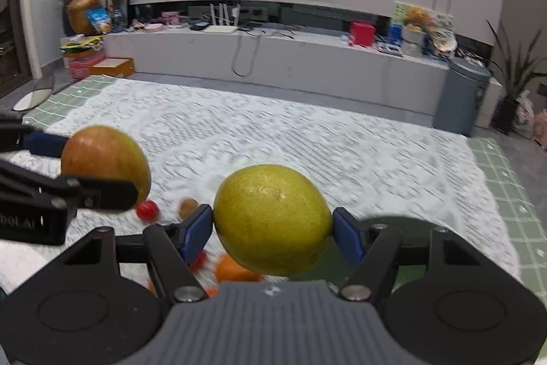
Question: Compared with the small red fruit at [147, 211], which side edge of the frame is the yellow fruit at [272, 217] farther from, right or left?
Answer: Left.

Question: If the arm is centered on the small red fruit at [147, 211] and needs to be centered on the yellow fruit at [272, 217], does it move left or right in the camera view?
Answer: Right.

Question: If the camera's view of one object were obstructed by the other after lining them up, which would be getting obstructed, the yellow fruit at [272, 217] or the small red fruit at [147, 211]?
Answer: The small red fruit.

